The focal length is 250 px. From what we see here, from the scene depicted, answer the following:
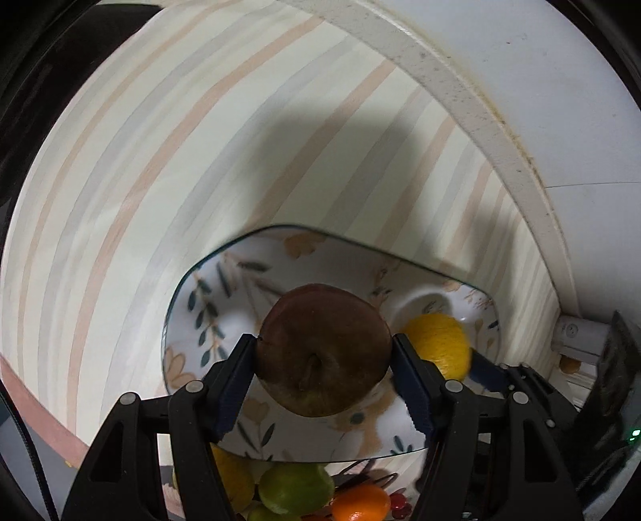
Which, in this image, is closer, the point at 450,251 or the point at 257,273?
the point at 257,273

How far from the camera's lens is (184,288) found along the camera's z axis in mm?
110

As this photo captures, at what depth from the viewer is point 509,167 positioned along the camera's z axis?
0.606 ft

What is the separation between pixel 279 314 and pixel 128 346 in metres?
0.122

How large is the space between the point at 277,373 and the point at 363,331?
4.1 centimetres

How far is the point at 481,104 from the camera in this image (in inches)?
5.66

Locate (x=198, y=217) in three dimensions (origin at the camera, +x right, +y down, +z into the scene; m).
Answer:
(-0.075, -0.033, 0.133)

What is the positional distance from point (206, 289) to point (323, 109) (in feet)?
0.466

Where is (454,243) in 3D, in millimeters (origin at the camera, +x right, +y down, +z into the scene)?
(115, -25, 191)

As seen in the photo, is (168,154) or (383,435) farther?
(383,435)

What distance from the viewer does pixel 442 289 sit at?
164 mm

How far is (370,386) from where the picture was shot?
0.334 feet

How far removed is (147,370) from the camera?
0.423 ft

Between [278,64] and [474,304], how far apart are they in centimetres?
24.8

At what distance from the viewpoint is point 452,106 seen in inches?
6.62

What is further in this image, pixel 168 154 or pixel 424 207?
pixel 424 207

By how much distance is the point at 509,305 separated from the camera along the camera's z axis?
0.231 meters

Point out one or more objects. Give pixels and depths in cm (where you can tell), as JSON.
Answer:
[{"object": "dark brown apple", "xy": [323, 349], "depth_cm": 9.6}, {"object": "deer-patterned plate", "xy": [200, 289], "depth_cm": 11.7}, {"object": "green fruit", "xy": [295, 489]}, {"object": "citrus fruit", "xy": [439, 345], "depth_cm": 12.6}]
